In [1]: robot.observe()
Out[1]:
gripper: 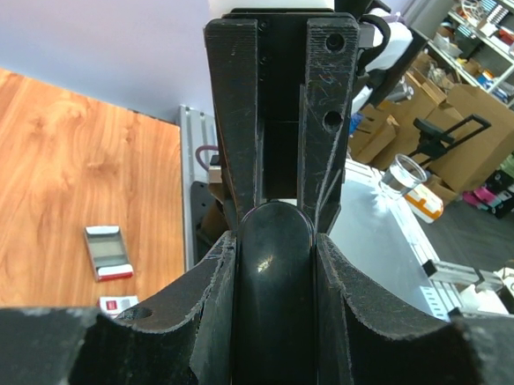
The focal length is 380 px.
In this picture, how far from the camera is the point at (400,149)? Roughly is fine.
About 9 feet
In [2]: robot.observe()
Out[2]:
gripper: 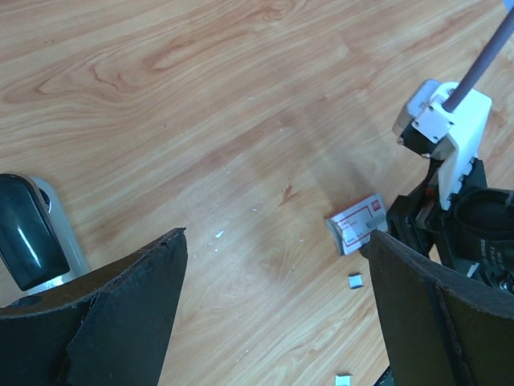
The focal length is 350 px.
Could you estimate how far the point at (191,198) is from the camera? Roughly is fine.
About 1 foot
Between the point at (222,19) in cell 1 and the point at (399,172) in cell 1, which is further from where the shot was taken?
The point at (399,172) in cell 1
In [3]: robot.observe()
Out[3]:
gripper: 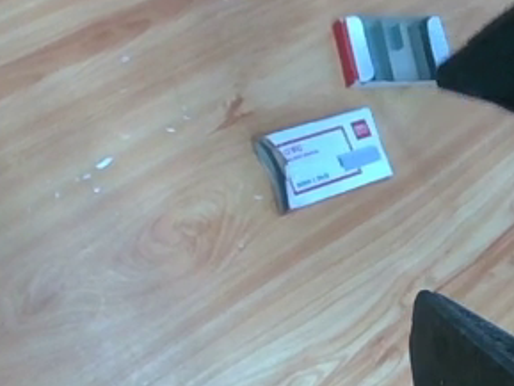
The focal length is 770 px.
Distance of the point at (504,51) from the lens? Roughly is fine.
About 1 foot
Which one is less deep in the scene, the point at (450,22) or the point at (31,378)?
The point at (31,378)
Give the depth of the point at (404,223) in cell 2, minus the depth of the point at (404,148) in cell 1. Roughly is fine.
-8 feet
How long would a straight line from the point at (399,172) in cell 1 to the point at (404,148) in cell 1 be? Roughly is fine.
About 7 feet
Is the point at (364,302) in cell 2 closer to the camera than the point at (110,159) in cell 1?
Yep
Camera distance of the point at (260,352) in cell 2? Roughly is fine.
About 1 foot
